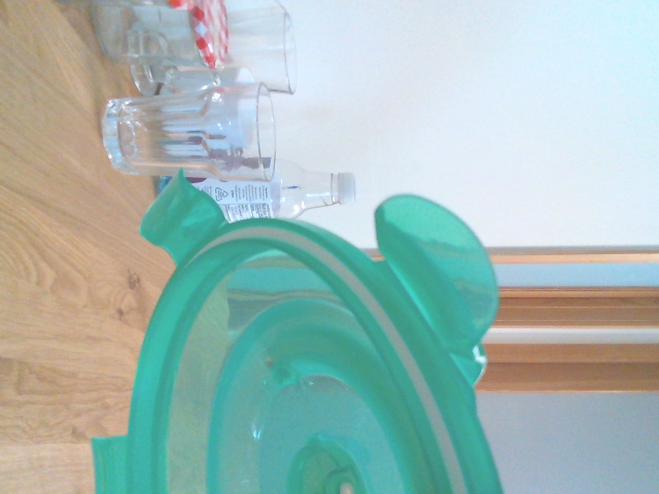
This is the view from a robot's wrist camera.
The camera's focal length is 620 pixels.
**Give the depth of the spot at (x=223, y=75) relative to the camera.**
58.9 centimeters

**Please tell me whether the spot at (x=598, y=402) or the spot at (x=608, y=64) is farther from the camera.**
the spot at (x=598, y=402)

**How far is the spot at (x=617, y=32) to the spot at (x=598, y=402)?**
193.7 centimeters

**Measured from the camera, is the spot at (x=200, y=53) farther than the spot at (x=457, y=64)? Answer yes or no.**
no

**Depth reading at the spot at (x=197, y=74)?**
58.9 centimeters

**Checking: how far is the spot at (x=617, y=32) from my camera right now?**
65.8 centimeters

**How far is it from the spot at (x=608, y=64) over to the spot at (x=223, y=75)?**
41.9 centimeters

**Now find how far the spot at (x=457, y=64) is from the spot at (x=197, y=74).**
28.9 centimeters

